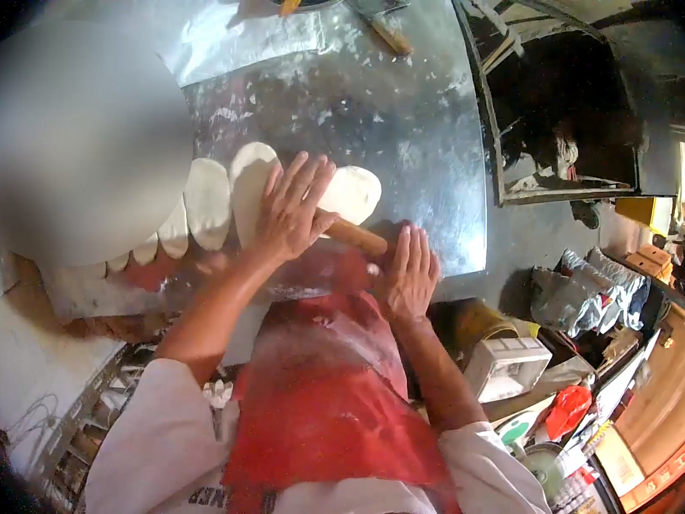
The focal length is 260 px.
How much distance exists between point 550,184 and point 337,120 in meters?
0.705

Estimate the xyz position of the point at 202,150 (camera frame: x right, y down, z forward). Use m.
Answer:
(-0.251, -0.189, 0.393)

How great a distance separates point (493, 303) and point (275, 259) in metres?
1.392

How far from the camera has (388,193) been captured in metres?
0.431

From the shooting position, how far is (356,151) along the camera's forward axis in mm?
407

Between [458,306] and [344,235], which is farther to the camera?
[458,306]

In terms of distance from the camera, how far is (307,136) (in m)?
0.395

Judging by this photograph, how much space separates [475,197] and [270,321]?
1.873ft

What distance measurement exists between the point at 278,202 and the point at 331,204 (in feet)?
0.287

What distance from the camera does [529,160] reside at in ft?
3.294

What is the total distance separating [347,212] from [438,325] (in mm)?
1167

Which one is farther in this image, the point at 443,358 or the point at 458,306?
the point at 458,306

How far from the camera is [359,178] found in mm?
405

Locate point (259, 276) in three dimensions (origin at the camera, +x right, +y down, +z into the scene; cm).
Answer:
(-12.0, 2.7, 36.4)

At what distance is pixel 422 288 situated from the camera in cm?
42.4

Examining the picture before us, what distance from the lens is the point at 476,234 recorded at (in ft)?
1.479

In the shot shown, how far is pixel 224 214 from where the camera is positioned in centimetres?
40.9

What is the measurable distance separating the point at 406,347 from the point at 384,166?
0.316m

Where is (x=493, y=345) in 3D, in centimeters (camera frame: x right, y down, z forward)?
(64.9, 38.1, 95.0)

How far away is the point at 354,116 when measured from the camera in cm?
38.8
